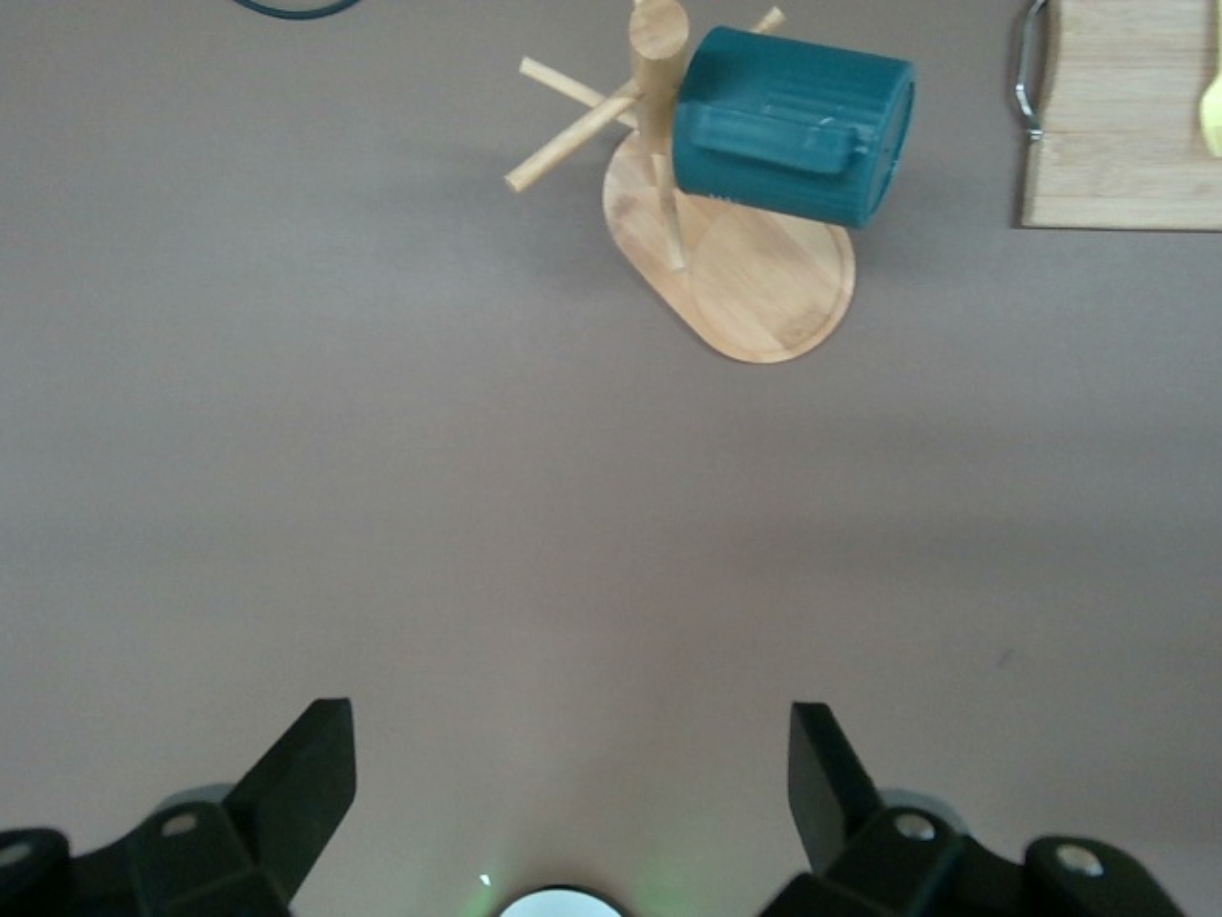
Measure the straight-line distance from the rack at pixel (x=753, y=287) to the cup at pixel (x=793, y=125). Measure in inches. approx 10.2 in
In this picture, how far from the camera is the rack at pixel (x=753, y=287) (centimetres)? Roughly 58.1 cm from the viewpoint.
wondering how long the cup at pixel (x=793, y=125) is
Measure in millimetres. Estimated 113 mm.
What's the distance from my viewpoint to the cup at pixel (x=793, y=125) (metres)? 0.325 m.
